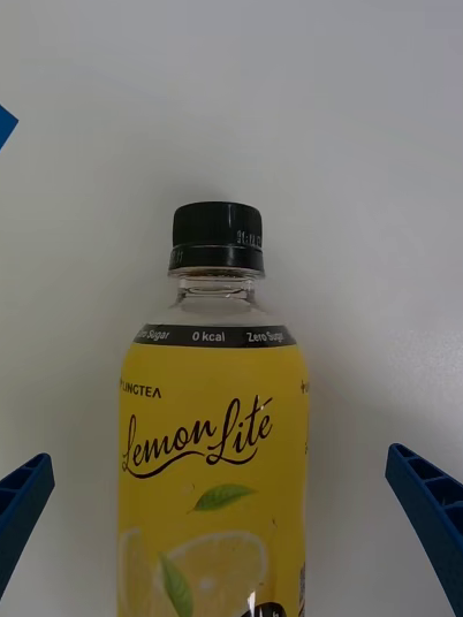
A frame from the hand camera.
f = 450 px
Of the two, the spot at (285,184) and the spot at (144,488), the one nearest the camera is the spot at (144,488).
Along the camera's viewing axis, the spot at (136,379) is 0.132 m out.
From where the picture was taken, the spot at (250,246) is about 0.145 m away.
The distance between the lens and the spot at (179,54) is 0.196 m.
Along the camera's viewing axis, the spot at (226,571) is 0.121 m out.
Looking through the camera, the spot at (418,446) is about 0.173 m away.
